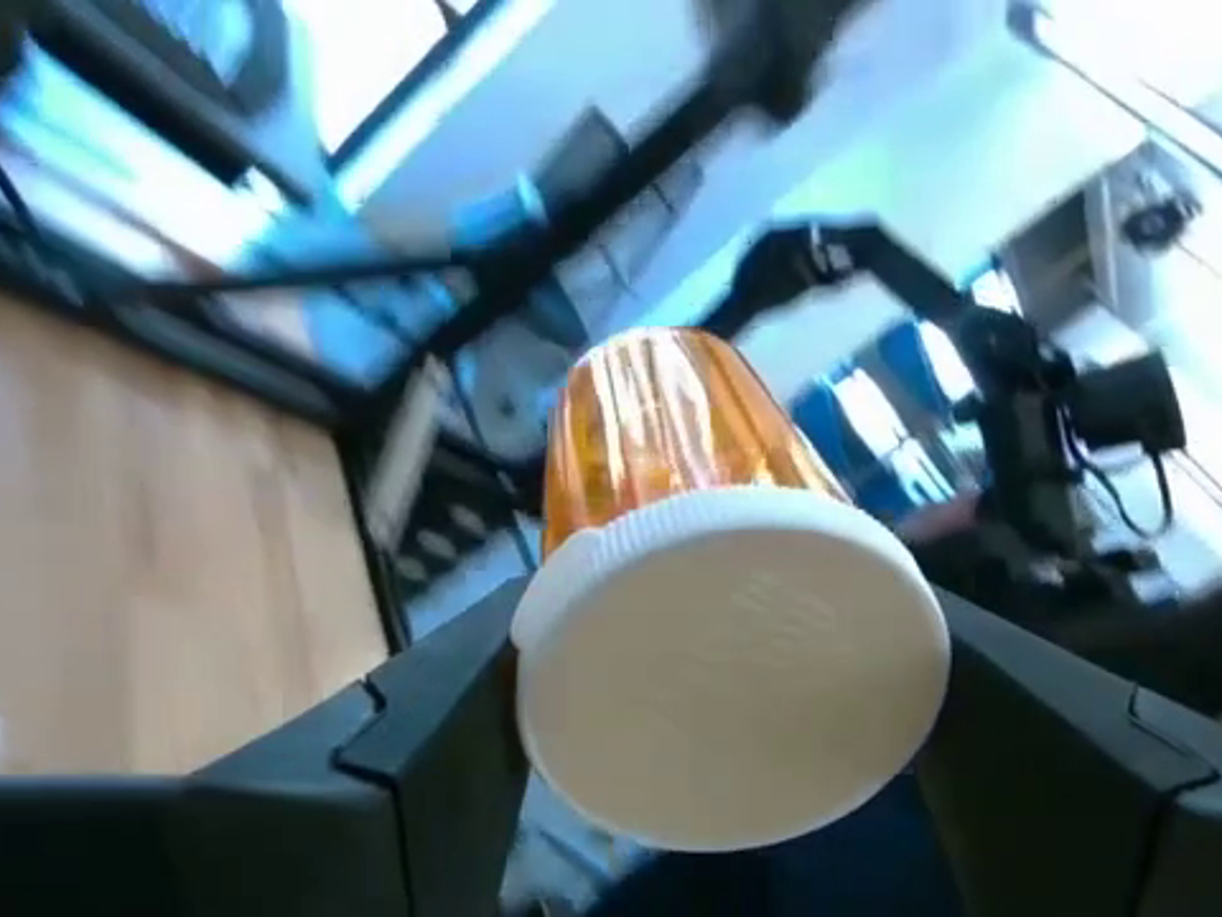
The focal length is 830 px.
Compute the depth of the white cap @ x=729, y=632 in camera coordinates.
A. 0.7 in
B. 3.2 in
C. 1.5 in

B

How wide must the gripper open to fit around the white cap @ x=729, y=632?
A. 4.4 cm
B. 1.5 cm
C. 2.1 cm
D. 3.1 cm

A

